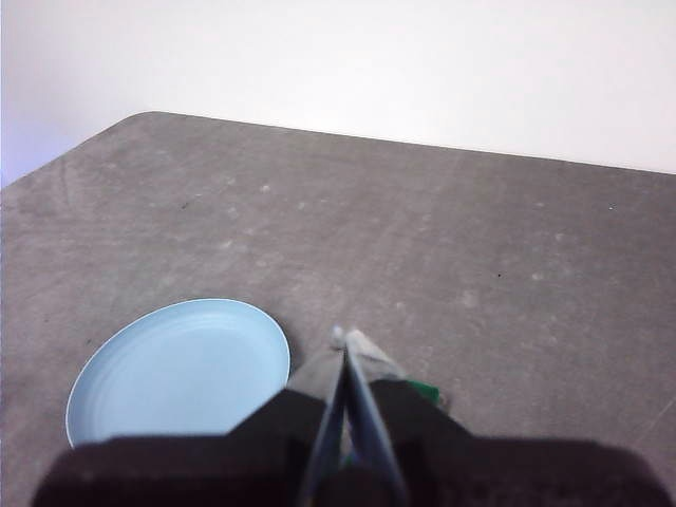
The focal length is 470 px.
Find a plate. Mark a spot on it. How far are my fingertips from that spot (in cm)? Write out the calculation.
Where the fingertips would meet: at (345, 343), depth ~ 13.4 cm
Plate: at (179, 370), depth ~ 47.2 cm
Ahead = object depth - fingertip depth = 47.2 - 13.4 = 33.8 cm
Right of the fingertips ~ -16.5 cm
Down from the fingertips ~ 9.1 cm
Straight-line distance = sqrt(ahead**2 + right**2 + down**2) = sqrt(33.8**2 + (-16.5)**2 + 9.1**2) = 38.7 cm
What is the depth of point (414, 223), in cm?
64.1
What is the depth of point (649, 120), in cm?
65.7
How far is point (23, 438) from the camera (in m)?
0.43
